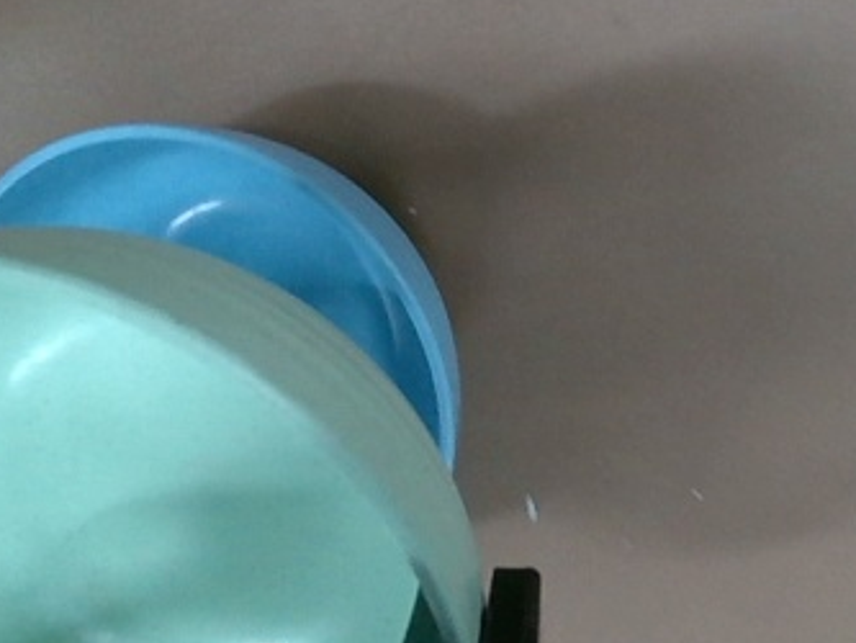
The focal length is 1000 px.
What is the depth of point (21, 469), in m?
0.185
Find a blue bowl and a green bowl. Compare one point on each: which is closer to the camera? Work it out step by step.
Blue bowl: pixel (240, 199), depth ~ 26.6 cm
Green bowl: pixel (62, 487), depth ~ 18.9 cm
Comparison: 18.9 < 26.6
Answer: green bowl
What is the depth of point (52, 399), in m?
0.184
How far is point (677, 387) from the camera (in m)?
0.275
